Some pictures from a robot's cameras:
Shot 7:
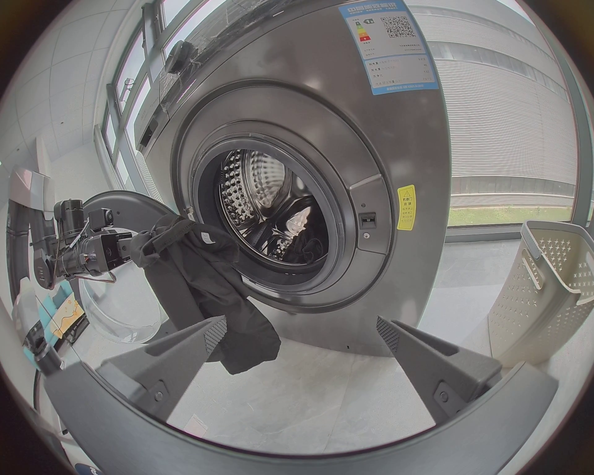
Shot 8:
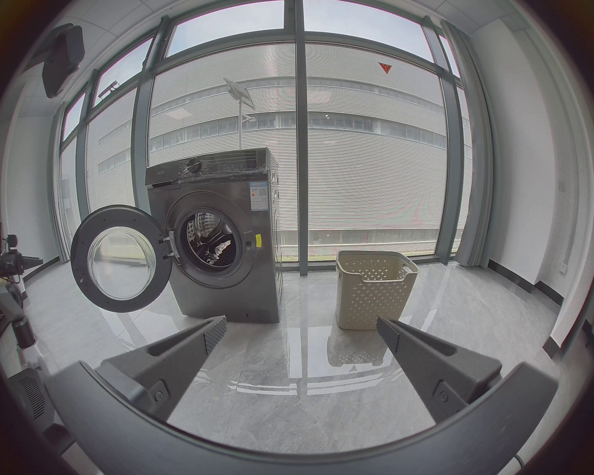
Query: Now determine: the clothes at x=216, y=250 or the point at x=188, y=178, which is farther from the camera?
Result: the clothes at x=216, y=250
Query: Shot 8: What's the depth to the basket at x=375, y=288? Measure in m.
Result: 0.637 metres
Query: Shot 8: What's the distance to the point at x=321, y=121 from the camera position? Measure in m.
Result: 1.015 metres
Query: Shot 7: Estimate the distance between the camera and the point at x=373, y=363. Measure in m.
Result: 0.379 metres
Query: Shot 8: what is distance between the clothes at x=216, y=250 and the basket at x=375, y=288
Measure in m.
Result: 0.723 metres
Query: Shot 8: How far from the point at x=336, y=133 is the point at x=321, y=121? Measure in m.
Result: 0.141 metres
